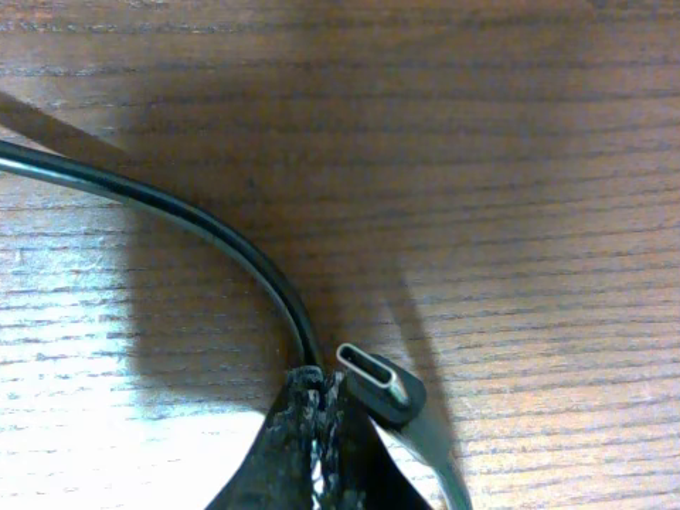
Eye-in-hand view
**Is the camera more than 16 cm away from the point at 259,224?**
no

**Is the camera more than 4.5 cm away from the point at 574,47?**
yes

**Is the camera more than 14 cm away from the point at 234,160?**
no

**Is the camera more than 20 cm away from the point at 82,265?**
no

**Is the camera more than 20 cm away from the point at 284,251?**
no

**Is the camera more than 6.8 cm away from the point at 386,376?**
yes

